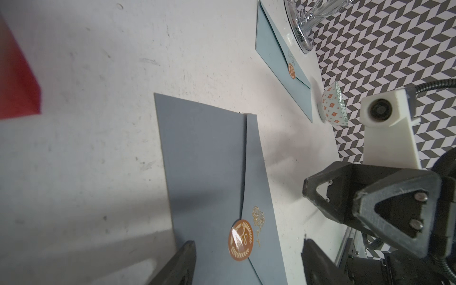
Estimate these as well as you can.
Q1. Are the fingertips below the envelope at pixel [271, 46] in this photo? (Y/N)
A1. Y.

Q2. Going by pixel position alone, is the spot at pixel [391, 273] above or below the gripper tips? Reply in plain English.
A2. In the picture, the spot at pixel [391, 273] is below the gripper tips.

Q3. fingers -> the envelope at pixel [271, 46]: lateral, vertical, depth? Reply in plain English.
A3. The three-part move needed to put the fingertips on the envelope at pixel [271, 46] is 5.3 centimetres to the right, 11.8 centimetres up and 26.9 centimetres forward.

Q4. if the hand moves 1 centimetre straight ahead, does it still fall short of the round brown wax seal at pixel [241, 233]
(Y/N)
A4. Y

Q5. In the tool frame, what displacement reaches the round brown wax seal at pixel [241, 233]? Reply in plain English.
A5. In the end effector's own frame, reaching the round brown wax seal at pixel [241, 233] takes a move of 0.1 centimetres to the left, 3.6 centimetres down and 3.5 centimetres forward.

